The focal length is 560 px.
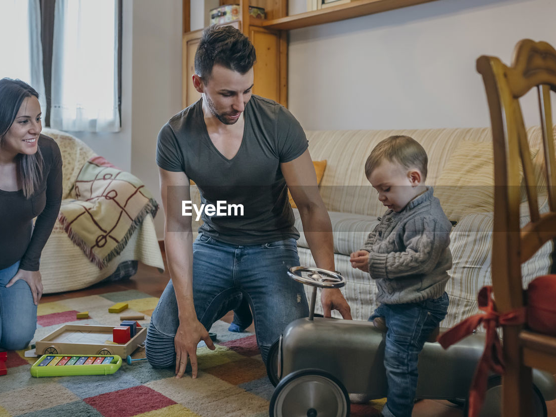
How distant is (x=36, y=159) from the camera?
1919 millimetres

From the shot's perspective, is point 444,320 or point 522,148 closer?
point 522,148

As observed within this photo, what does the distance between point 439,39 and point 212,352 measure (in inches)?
88.8

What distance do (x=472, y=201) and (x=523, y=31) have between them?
3.55 ft

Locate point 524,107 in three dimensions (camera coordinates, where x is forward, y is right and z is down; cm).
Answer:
(289, 125, -51)

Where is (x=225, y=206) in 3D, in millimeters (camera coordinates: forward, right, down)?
(1814, -169, -5)

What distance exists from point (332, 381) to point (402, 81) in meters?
2.50

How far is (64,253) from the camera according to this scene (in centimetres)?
282

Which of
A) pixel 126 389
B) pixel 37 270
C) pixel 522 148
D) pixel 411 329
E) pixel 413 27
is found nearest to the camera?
pixel 522 148

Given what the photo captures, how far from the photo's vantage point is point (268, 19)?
162 inches

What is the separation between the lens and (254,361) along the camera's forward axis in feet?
6.12

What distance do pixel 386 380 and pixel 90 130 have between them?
3301mm

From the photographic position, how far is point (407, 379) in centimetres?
131

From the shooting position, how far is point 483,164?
2.47 metres

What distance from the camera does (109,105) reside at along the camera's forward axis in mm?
4180

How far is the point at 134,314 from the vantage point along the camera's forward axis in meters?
2.42

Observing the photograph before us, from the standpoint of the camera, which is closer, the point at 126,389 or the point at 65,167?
the point at 126,389

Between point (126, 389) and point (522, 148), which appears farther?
point (126, 389)

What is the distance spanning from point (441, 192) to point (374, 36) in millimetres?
1446

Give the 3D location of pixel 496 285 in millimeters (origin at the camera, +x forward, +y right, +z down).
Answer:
(813, 312, 110)

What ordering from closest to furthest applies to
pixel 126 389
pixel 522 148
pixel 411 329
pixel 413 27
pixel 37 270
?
pixel 522 148
pixel 411 329
pixel 126 389
pixel 37 270
pixel 413 27

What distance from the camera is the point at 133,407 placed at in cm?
148

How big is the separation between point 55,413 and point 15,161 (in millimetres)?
915
